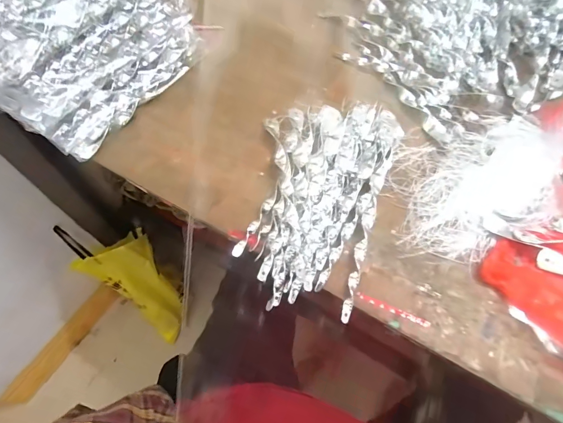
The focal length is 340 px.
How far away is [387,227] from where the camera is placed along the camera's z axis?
467 mm

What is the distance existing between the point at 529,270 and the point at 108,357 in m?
1.124

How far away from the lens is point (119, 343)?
108.9cm

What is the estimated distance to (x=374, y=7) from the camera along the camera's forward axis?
2.381 ft

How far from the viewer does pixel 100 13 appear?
48.9 cm

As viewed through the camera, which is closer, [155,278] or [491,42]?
[491,42]

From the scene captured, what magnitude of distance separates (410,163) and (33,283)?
2.986 feet

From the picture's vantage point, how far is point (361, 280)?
1.401 feet

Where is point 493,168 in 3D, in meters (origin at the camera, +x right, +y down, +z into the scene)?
(0.312, -0.062, 0.504)

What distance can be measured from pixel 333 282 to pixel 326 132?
0.693ft

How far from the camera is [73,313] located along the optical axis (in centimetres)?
95.1

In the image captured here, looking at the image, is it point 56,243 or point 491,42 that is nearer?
point 491,42

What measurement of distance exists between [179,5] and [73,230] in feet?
1.975

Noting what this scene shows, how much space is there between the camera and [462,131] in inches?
21.66

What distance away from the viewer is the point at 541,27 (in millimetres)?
646

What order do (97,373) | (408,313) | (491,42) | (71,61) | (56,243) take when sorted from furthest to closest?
(97,373) > (56,243) > (491,42) > (71,61) > (408,313)

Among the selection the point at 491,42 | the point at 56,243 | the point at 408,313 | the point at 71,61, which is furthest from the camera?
the point at 56,243

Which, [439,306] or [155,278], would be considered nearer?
[439,306]

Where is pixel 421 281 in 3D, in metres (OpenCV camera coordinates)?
(0.173, 0.086, 0.424)

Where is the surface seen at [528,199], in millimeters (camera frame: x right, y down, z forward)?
(348, -17, 484)

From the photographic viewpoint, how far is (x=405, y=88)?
1.944 feet

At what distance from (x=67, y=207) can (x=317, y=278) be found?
2.673 ft

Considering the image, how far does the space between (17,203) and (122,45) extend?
451 millimetres
